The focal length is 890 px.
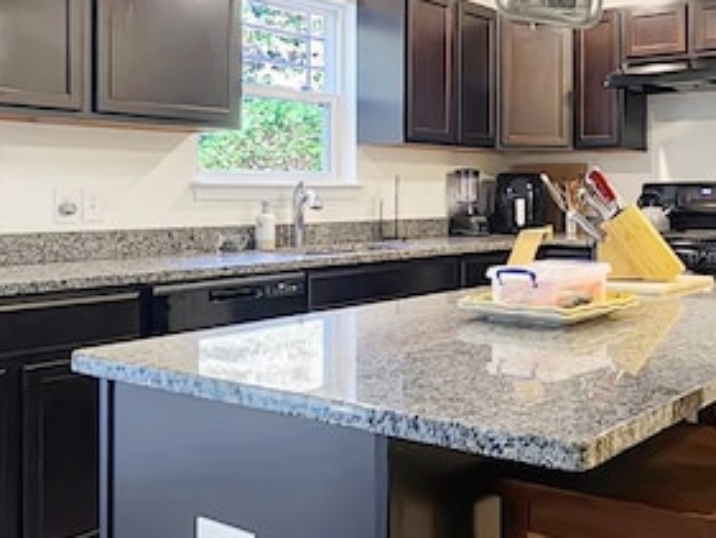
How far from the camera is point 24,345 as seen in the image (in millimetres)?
2720

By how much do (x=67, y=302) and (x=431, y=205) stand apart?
253 cm

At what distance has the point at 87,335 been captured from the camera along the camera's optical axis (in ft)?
9.33

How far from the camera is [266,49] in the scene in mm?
4214

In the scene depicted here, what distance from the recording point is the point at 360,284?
144 inches

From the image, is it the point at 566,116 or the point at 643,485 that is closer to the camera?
the point at 643,485

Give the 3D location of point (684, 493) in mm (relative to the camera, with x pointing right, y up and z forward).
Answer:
(485, -336, 1267)

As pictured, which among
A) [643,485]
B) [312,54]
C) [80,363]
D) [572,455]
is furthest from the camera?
[312,54]

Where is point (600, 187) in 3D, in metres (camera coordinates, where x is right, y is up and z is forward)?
(0.65, 0.22, 2.31)

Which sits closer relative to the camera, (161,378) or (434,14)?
(161,378)

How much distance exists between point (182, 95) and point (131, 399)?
2103 mm

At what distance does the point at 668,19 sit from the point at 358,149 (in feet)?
5.82

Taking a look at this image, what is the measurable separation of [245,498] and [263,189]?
114 inches

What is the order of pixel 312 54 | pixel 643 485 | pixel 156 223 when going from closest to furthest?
pixel 643 485, pixel 156 223, pixel 312 54

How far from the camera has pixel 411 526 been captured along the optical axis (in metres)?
1.18

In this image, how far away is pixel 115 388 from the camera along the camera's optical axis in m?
1.57

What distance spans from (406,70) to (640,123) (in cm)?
147

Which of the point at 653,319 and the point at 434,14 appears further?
the point at 434,14

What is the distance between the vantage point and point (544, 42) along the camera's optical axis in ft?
16.1

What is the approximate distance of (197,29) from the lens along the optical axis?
3464 millimetres

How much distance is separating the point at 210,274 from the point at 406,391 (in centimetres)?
197

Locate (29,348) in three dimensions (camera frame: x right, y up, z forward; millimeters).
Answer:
(-890, -219, 2730)

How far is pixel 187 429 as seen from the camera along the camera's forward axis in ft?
4.73
